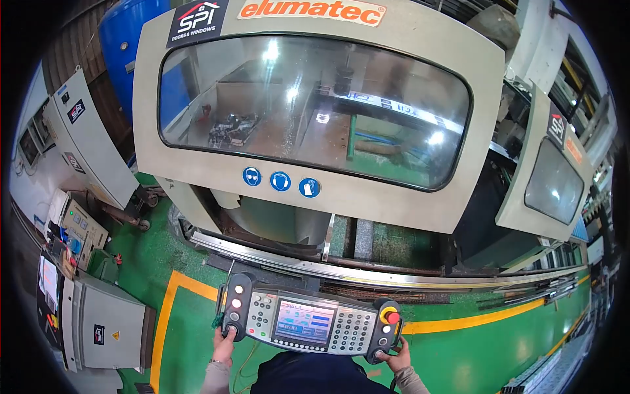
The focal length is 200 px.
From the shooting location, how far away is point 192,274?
56.36 inches

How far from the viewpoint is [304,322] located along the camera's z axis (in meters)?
0.520

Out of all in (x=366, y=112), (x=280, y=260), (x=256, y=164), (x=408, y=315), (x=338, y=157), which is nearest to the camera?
(x=256, y=164)

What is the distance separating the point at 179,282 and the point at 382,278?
167.1 cm

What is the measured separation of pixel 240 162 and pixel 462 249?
1315 millimetres

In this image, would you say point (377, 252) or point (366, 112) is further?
point (377, 252)

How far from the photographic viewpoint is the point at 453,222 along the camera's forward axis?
434mm

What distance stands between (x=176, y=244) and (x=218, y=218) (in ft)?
3.155

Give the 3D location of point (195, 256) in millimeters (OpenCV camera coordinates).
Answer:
(-1130, 525, 1520)

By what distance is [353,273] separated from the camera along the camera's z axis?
108.3cm

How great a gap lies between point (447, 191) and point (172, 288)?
6.812 feet

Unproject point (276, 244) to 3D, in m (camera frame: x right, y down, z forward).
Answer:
(-0.233, 0.245, 1.039)

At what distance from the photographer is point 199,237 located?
1113 mm

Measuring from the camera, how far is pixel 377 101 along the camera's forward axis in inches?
27.58

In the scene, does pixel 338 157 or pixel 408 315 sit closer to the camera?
pixel 338 157

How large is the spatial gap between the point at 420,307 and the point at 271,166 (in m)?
1.629

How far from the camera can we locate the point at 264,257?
110.3 centimetres

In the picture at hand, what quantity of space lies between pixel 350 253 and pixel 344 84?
1260mm

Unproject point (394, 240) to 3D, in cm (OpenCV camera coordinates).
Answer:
(69.5, 39.3, 177.7)

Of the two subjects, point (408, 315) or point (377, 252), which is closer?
point (408, 315)

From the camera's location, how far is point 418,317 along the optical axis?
132.0 centimetres

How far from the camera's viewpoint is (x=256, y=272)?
4.348ft

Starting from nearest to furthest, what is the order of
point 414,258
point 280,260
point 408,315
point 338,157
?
1. point 338,157
2. point 280,260
3. point 408,315
4. point 414,258
